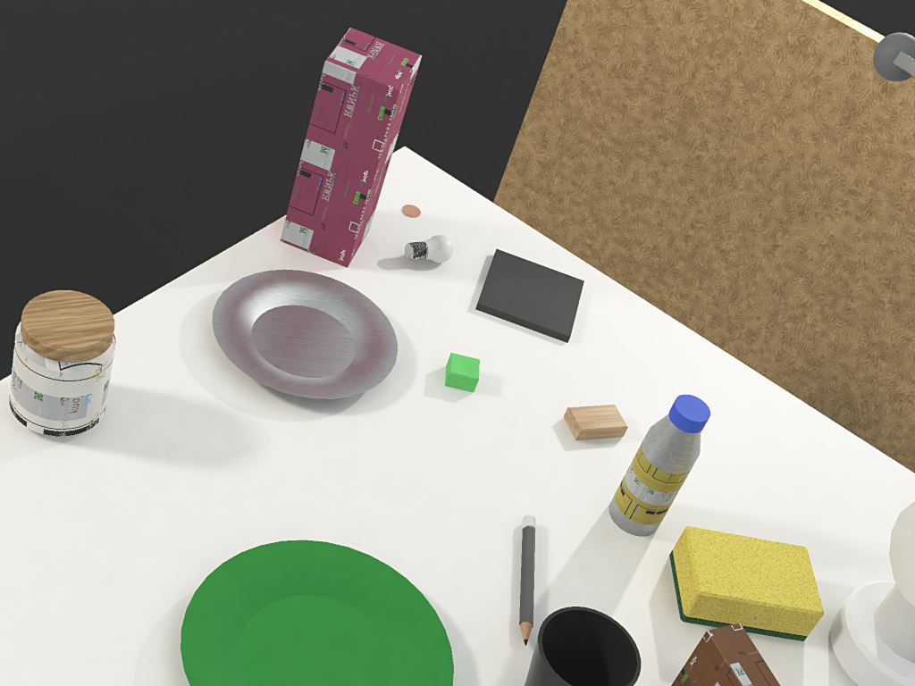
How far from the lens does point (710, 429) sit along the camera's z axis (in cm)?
129.8

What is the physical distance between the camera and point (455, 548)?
3.626 feet

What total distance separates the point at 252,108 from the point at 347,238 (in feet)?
5.476

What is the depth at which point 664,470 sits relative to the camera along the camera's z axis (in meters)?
1.120

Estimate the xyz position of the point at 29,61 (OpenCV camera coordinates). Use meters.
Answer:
(-0.846, -0.558, 2.802)

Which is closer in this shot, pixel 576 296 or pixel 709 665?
pixel 709 665

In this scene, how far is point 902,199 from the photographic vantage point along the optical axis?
1566mm

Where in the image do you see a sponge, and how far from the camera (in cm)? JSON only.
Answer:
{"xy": [745, 583], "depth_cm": 111.1}

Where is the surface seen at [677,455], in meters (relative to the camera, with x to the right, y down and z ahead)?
(0.173, 0.089, 1.111)

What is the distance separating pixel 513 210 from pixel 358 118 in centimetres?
66.8

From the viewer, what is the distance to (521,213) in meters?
1.867

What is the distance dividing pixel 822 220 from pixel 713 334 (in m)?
0.223

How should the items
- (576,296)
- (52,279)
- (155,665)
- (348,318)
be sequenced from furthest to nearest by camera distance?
(52,279)
(576,296)
(348,318)
(155,665)

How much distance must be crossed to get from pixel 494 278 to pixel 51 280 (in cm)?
122.6

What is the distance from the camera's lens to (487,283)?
1.352m

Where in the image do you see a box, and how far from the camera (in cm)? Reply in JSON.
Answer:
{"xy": [348, 146], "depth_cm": 124.3}

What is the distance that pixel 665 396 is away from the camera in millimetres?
1315

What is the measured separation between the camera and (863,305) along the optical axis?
1650mm

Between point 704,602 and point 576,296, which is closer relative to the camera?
point 704,602
